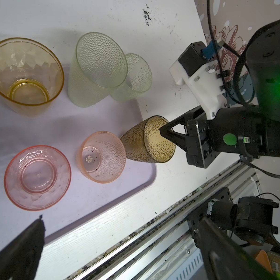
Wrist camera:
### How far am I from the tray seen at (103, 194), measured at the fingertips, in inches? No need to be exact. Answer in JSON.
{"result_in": 9}

